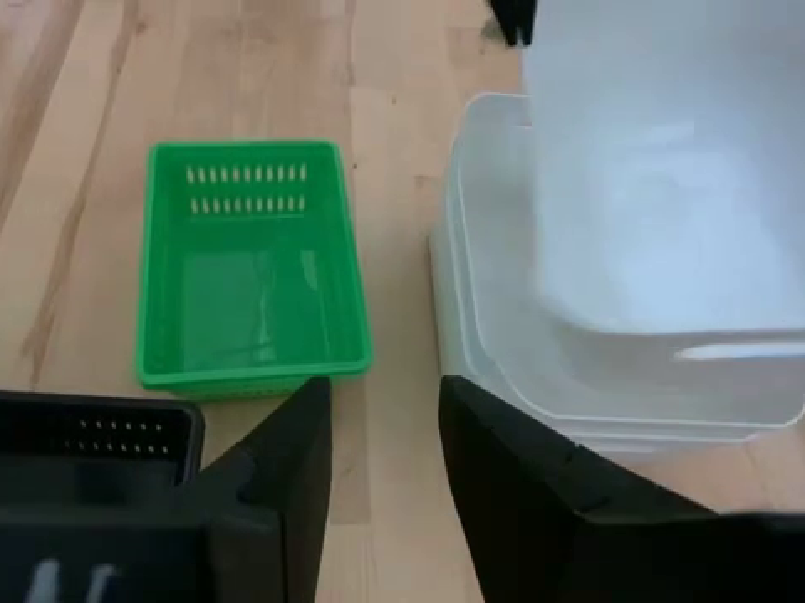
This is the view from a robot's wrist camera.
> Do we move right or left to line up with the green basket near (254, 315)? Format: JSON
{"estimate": "left"}
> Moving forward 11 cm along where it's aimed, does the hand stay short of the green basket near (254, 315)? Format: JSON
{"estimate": true}
